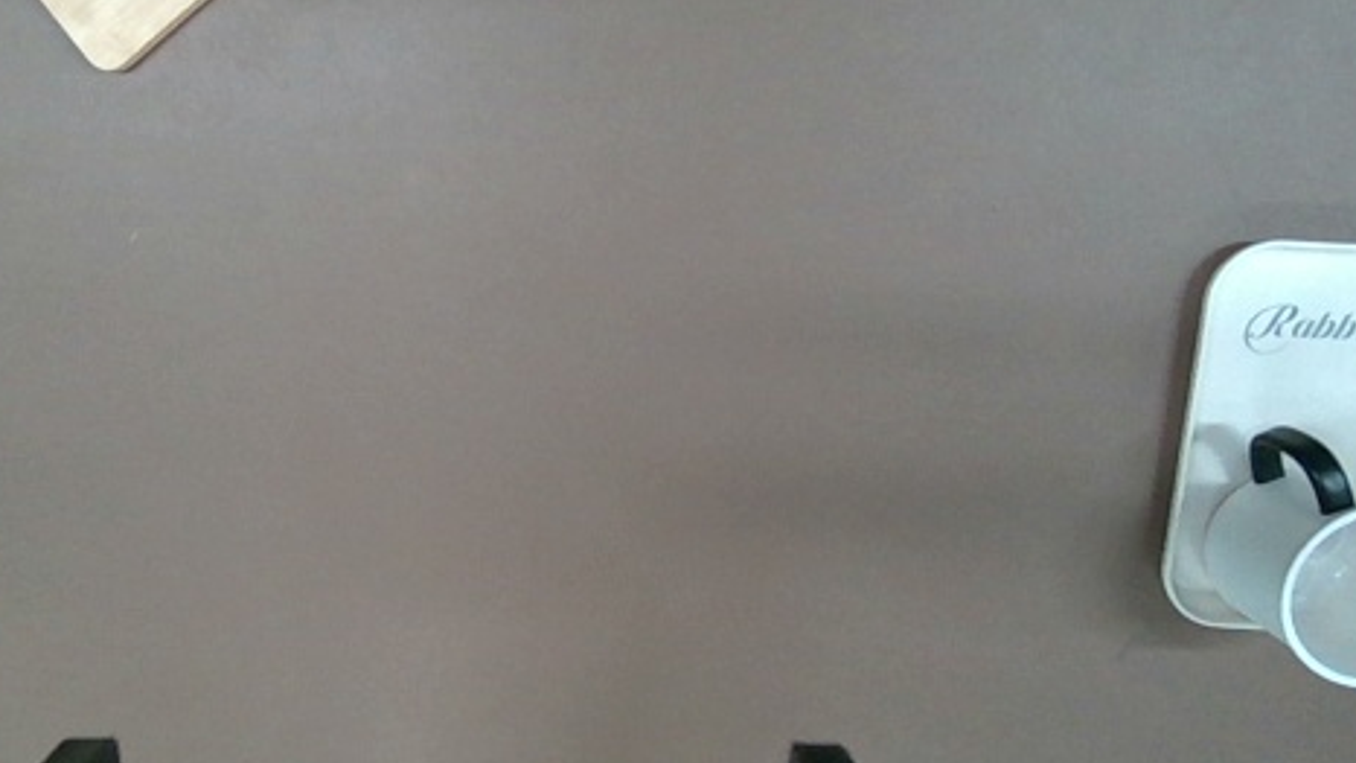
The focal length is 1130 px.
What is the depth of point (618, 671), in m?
0.678
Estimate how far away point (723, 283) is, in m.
0.632
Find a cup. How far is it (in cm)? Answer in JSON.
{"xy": [1339, 578], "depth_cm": 63.9}
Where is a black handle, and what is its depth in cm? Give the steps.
Position in the image: (1275, 441)
Edge pixels: (1251, 443), (1351, 491)
Size in pixels = sqrt((1351 - 1251)^2 + (491 - 443)^2) = 111 px
Physical size: about 5.5 cm
Depth = focal length * physical size / size in pixels = 1130 * 5.5 / 111 = 56.0 cm
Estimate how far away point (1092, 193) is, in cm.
61.1
